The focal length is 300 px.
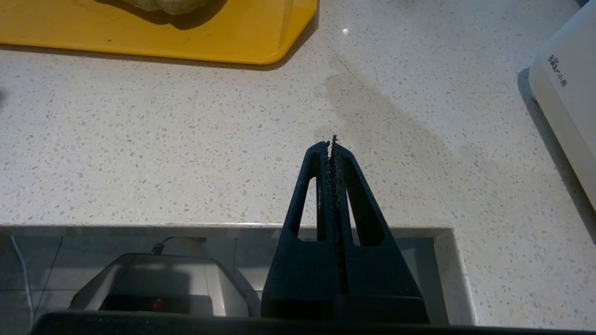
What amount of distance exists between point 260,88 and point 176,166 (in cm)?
11.1

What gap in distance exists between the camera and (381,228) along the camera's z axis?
90 millimetres

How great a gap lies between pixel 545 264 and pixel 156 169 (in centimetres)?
33.1

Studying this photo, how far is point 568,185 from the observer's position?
10.69 inches

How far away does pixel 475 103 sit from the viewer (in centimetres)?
30.8

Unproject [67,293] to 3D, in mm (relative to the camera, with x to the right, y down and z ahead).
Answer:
(-714, 388, 917)

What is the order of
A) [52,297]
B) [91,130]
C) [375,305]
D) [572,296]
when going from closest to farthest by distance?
[375,305]
[572,296]
[91,130]
[52,297]

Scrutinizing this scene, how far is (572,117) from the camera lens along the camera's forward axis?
0.843 ft

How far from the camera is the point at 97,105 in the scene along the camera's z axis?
0.925ft

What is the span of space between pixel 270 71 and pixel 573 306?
1.062 feet

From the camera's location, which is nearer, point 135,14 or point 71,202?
point 71,202

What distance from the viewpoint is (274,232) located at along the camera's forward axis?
25.0cm

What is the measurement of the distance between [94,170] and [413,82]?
31.5 cm

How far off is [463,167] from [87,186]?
33.0cm

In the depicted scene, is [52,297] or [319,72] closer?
[319,72]

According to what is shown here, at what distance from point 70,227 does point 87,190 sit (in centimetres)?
3.1

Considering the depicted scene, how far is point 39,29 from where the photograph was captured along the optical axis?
0.318 meters

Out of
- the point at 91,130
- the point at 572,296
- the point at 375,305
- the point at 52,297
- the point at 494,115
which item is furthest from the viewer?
the point at 52,297

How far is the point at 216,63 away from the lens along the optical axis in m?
0.311

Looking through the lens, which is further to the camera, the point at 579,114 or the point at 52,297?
the point at 52,297

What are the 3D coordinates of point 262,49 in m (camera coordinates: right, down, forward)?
(-0.039, -0.126, 0.318)

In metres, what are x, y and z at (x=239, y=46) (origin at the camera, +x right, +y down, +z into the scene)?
(-0.064, -0.129, 0.318)

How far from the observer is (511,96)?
0.314 m
